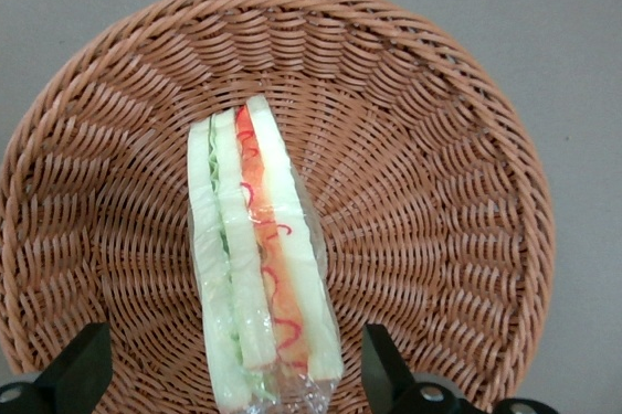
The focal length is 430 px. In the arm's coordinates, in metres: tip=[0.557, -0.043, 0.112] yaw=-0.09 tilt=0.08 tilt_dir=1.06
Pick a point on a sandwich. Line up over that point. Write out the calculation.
Sandwich: pixel (260, 267)
Spot straight below the gripper: (239, 331)
Offset right in the image ≈ 0.008 m
Offset up in the image ≈ 0.023 m
Image right, in the arm's axes = (cos(yaw), sin(yaw)) = (cos(-0.09), sin(-0.09)) = (0.996, -0.090)
Image up, in the arm's axes = (-sin(yaw), cos(yaw)) = (0.090, 0.996)
Move = offset right × image right + offset up × image up = 0.008 × (0.996, -0.090) + 0.023 × (0.090, 0.996) = (0.010, 0.022) m
New position = tip + move = (0.557, -0.043) + (0.010, 0.022) = (0.567, -0.021) m
Distance to move = √(0.010² + 0.022²) = 0.024 m
Lined up before moving (within 0.02 m)? 0.024 ≥ 0.02, so no
